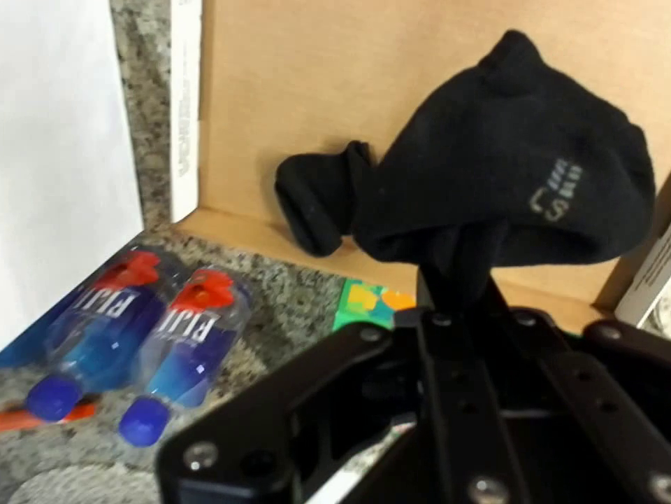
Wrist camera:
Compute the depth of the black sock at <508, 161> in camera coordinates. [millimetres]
122 mm.
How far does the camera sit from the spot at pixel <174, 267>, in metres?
About 0.496 m.
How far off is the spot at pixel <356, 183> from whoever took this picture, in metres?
I'd estimate 0.399 m.
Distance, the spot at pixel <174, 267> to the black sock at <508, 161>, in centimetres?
About 42.3 cm apart.
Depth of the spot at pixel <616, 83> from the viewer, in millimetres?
I'd estimate 351 mm.
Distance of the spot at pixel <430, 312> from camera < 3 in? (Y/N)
N
